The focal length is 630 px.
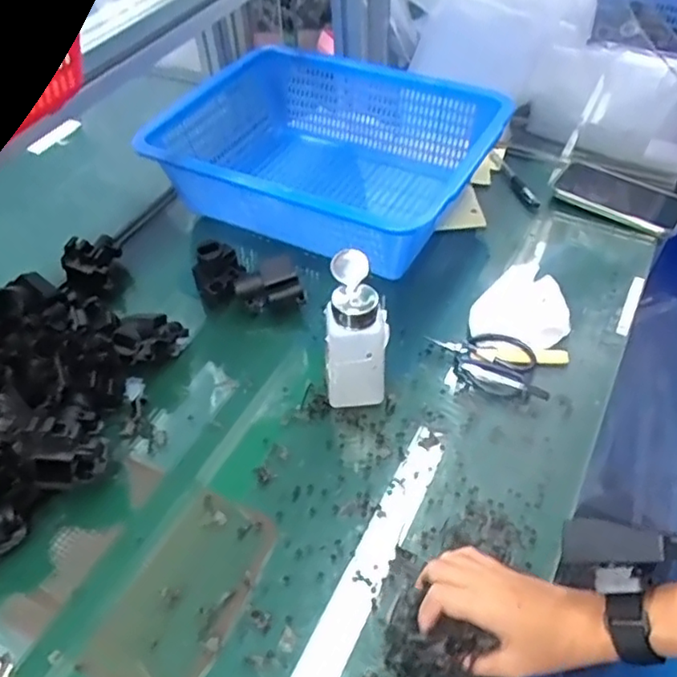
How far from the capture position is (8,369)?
554 mm

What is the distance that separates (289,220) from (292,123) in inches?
11.73

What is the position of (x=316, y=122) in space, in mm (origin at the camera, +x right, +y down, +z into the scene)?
(-33, -320, 925)

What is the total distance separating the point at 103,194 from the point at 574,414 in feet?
3.956

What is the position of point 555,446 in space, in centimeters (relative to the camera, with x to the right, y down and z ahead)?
(20.5, 10.2, 59.0)

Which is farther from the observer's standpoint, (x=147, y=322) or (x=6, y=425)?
(x=147, y=322)

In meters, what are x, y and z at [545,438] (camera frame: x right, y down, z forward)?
(0.197, 0.095, 0.596)

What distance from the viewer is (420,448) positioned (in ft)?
1.918

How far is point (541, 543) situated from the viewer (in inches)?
20.54

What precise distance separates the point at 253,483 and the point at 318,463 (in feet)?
0.202

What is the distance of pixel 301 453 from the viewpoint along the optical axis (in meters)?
0.586

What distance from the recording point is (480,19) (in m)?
0.812

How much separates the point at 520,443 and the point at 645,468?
64.9cm

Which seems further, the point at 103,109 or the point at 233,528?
the point at 103,109

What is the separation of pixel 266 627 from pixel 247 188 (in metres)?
0.439

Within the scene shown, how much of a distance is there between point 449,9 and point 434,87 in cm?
12.2

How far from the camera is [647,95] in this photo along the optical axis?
80.6 centimetres

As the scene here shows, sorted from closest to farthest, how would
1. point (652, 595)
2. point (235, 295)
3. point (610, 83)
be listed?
point (652, 595) → point (235, 295) → point (610, 83)

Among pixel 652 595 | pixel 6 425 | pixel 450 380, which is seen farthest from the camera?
pixel 450 380

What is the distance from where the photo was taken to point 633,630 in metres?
0.403

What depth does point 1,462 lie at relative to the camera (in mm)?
527

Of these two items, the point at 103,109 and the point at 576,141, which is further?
the point at 103,109

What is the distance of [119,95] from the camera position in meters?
1.296
